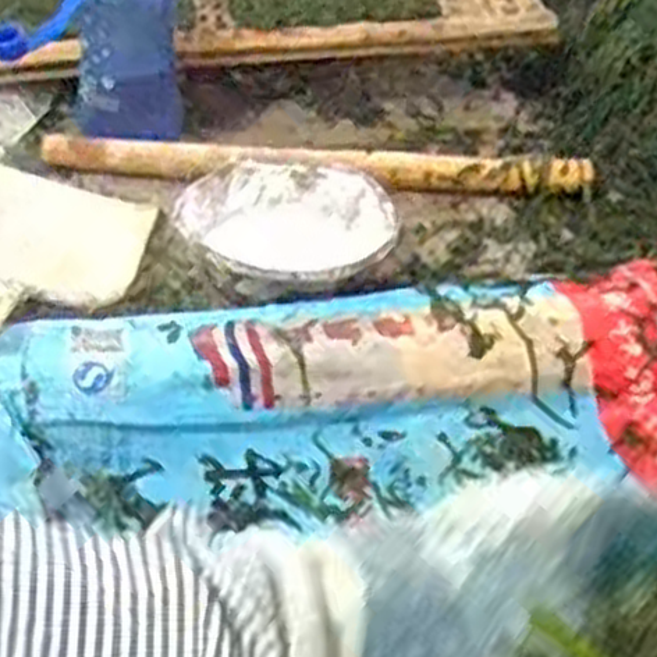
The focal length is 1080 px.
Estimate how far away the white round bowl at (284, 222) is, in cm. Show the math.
Edge pixels: (171, 214), (399, 228)
Actual size: about 21.6 cm
Size in the image = sqrt((399 - 171)^2 + (228 - 214)^2) = 228 px
Depth = focal length * actual size / size in the image = 1080 * 21.6 / 228 = 102.3 cm
